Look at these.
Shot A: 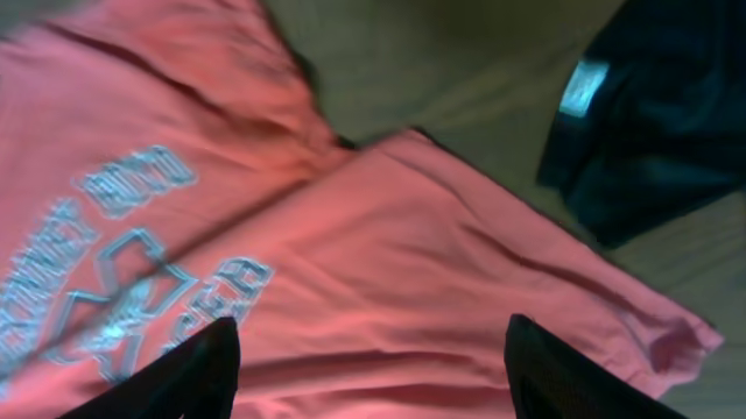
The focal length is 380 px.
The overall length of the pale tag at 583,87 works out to 2 inches.
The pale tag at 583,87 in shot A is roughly 1 inch across.
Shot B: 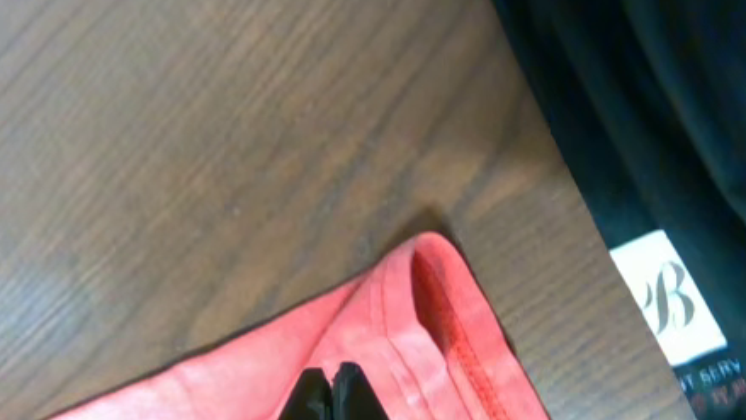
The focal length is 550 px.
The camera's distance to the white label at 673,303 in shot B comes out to 6 inches.
